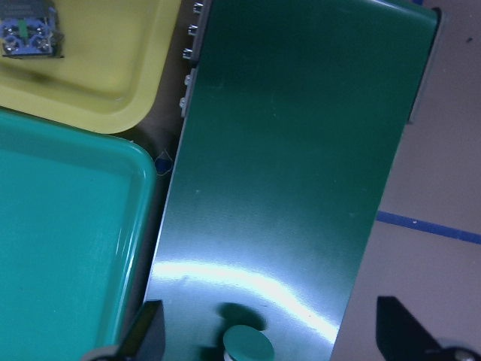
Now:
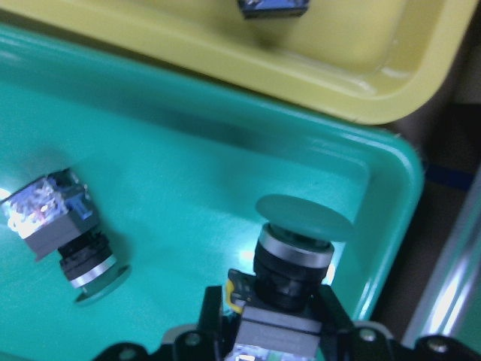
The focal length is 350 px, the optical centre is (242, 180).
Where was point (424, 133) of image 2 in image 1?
[167, 140]
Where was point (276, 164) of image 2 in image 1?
[58, 166]
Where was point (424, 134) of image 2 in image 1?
[167, 141]
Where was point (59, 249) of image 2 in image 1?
out of view
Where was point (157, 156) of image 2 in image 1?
out of view
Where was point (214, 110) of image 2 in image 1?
out of view
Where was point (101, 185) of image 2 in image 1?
out of view
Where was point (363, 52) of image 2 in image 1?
[113, 84]
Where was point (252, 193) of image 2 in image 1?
[41, 189]
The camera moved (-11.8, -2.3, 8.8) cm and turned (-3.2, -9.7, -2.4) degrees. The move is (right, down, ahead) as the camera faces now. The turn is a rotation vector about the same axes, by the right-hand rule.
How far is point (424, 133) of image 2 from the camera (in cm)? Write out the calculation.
Match in image 1: (167, 140)
Lens distortion: small
Corrected for the turn = (167, 140) rotated by (3.2, 9.7, 2.4) degrees = (229, 119)
Shift in x = 229 - 424 = -195 px
Pixels from centre = 229 - 242 = -13 px
Depth = (focal length × move right - pixels from centre × move ahead) / shift = (350 × (-11.8) - (-13) × 8.8) / (-195) = (-4130 - (-114.4)) / (-195) = -4015.6 / (-195) = 20.6 cm
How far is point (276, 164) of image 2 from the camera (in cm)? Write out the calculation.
Match in image 1: (58, 166)
Lens distortion: small
Corrected for the turn = (58, 166) rotated by (3.2, 9.7, 2.4) degrees = (129, 142)
Shift in x = 129 - 276 = -147 px
Pixels from centre = 129 - 242 = -113 px
Depth = (focal length × move right - pixels from centre × move ahead) / shift = (350 × (-11.8) - (-113) × 8.8) / (-147) = (-4130 - (-994.4)) / (-147) = -3135.6 / (-147) = 21.3 cm
